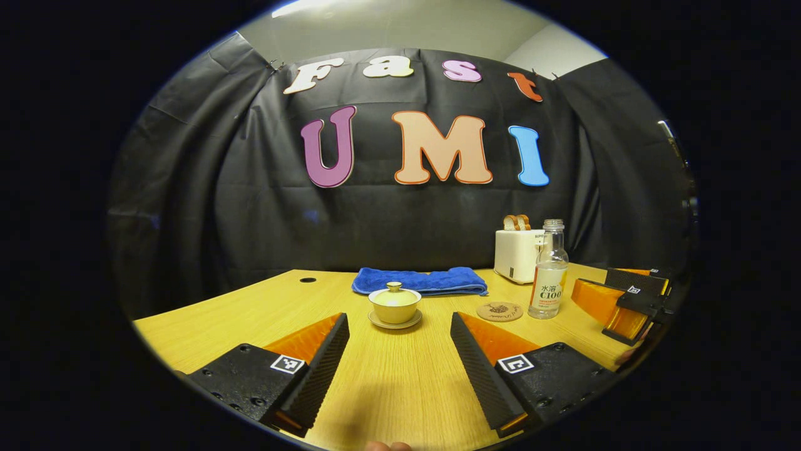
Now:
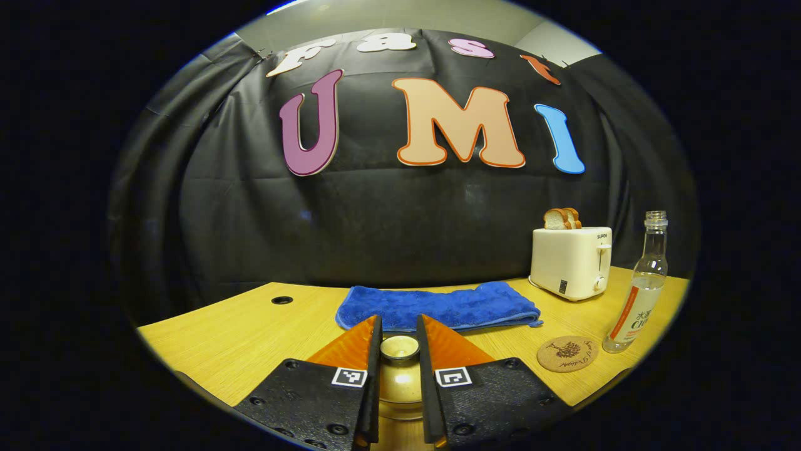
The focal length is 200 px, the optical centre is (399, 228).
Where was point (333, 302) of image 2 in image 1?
[348, 278]
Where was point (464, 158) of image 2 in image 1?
[443, 177]
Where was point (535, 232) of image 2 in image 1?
[497, 232]
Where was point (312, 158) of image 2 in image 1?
[332, 175]
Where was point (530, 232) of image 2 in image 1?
[494, 232]
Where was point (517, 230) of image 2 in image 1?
[482, 230]
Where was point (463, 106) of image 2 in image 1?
[445, 135]
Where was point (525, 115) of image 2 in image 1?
[499, 137]
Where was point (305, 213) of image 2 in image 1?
[324, 216]
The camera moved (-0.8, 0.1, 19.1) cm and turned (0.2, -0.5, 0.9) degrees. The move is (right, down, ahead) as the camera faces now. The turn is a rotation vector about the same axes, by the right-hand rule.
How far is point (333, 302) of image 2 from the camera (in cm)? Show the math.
Match in image 1: (348, 278)
Lens distortion: too large to triangulate
Depth: about 41.7 cm
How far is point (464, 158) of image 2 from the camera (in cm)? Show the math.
Match in image 1: (443, 177)
Lens distortion: too large to triangulate
Depth: about 43.5 cm
